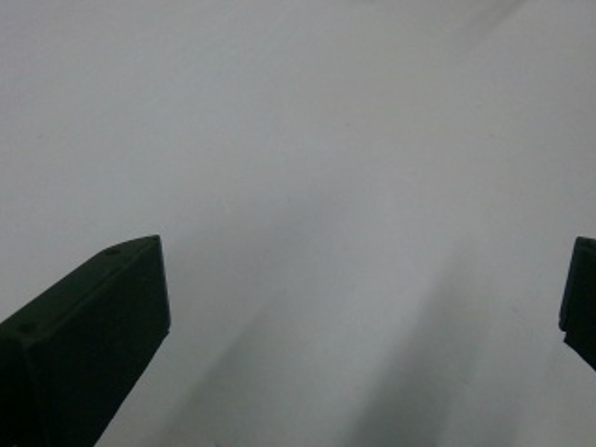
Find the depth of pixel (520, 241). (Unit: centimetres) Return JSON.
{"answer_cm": 15.3}
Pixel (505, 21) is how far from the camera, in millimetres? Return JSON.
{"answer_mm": 251}
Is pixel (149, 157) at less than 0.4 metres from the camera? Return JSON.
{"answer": true}
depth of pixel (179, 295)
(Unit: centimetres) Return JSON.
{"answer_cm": 13.2}
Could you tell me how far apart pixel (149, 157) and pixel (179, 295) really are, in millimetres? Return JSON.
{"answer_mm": 62}
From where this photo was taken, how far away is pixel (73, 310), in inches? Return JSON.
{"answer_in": 2.5}
